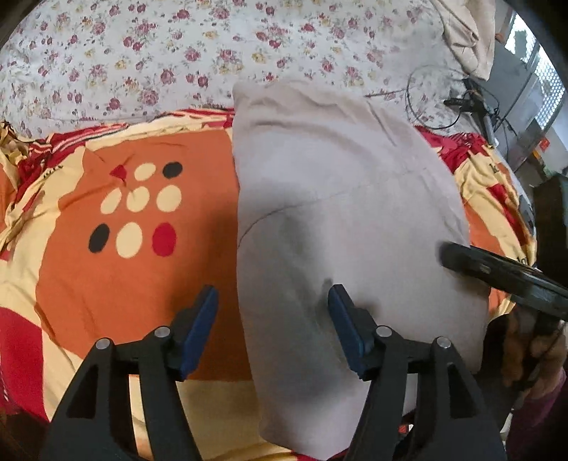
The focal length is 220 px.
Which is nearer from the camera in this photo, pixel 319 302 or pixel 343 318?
pixel 343 318

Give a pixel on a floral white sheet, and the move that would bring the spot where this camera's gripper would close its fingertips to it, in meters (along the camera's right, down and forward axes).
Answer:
[213,53], offset (-0.107, -0.352, 0.148)

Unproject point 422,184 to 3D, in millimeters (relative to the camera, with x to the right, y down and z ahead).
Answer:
(123, -39, 147)

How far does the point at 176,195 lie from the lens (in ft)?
0.69

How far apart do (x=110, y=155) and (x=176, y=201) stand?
168 millimetres

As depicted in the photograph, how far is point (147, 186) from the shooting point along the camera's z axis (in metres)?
0.21

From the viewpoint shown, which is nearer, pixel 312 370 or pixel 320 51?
pixel 312 370

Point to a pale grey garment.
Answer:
(341, 199)

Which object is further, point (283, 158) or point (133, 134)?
point (133, 134)

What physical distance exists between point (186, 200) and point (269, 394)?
189mm

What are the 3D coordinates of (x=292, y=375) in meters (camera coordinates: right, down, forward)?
(0.009, 0.071, 0.092)

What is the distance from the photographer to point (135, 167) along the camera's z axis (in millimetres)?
231

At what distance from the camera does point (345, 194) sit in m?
0.14

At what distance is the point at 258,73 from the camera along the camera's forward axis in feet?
1.04

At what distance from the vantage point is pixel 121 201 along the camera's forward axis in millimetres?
195

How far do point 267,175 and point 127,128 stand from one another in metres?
0.32

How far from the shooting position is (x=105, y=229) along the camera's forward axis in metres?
0.17

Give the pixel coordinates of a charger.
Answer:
(465, 103)

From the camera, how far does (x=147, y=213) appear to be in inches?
7.58

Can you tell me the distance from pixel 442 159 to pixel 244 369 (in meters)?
0.52
